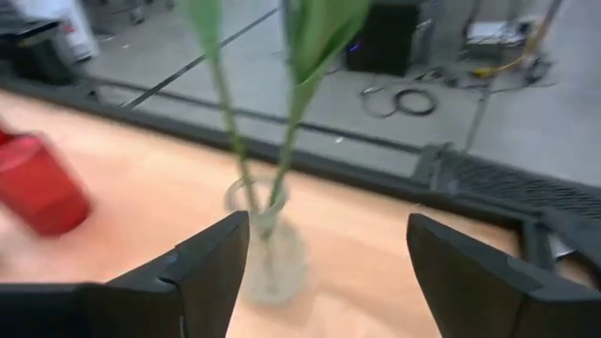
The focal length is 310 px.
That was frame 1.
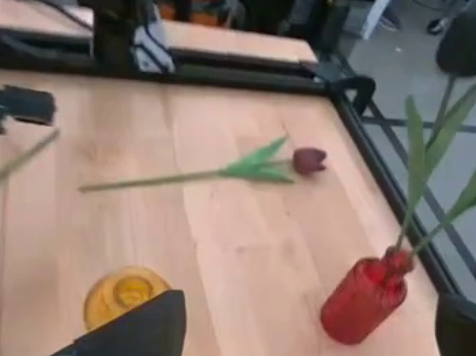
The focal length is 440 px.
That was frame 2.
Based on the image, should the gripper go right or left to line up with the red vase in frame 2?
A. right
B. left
A

